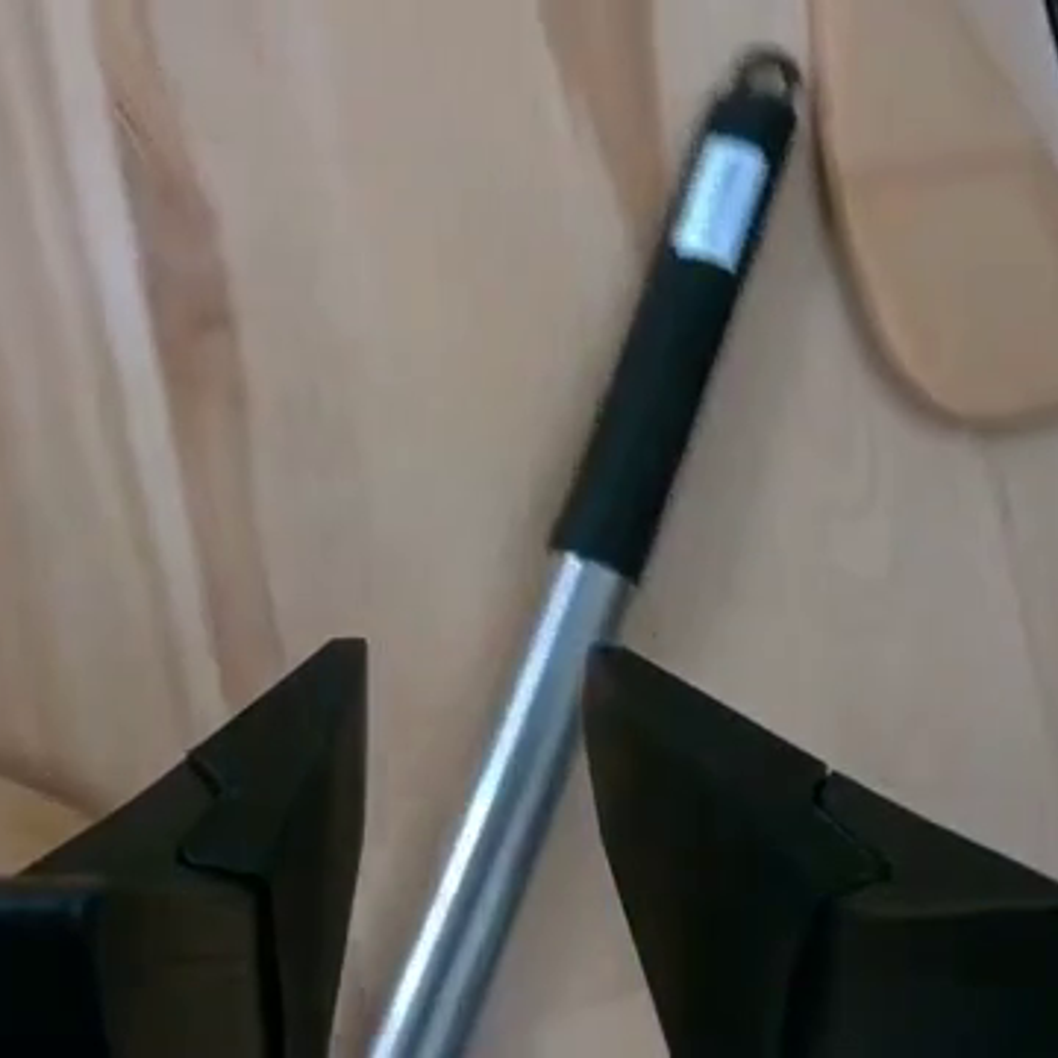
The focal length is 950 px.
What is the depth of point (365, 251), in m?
0.20
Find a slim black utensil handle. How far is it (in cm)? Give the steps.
Position in the image: (718, 216)
Endpoints: (644, 292), (727, 322)
Size in the image = √((727 − 644)² + (322 − 292)²) = 88 px
True size ≈ 1.9 cm
Distance from the camera = focal length × true size ÷ size in the image = 950 × 1.9 ÷ 88 = 20.5 cm
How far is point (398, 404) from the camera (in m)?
0.20
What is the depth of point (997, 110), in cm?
24.1
